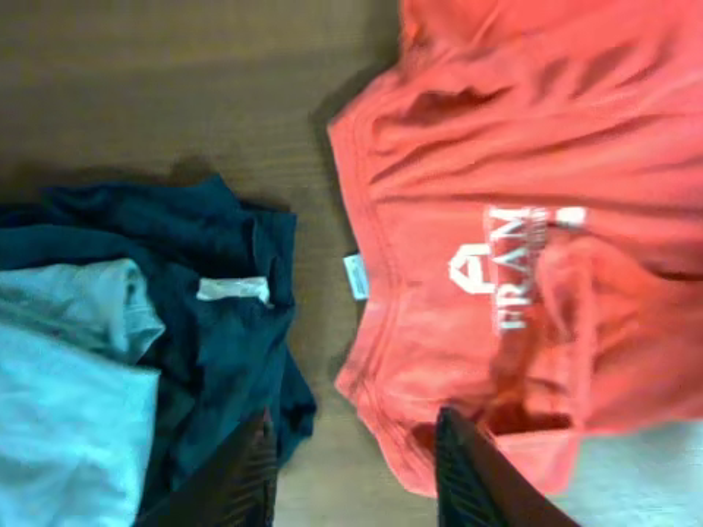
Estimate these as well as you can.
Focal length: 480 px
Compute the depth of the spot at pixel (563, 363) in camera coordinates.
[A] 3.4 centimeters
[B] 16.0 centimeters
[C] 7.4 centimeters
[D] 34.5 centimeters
[D]
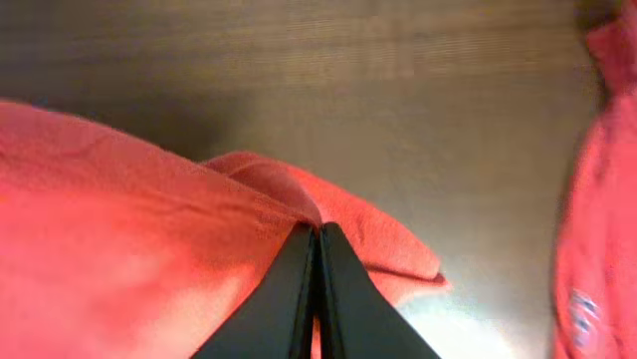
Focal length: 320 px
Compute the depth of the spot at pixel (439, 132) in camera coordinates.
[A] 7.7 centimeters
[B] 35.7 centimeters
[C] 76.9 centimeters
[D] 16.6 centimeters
[B]
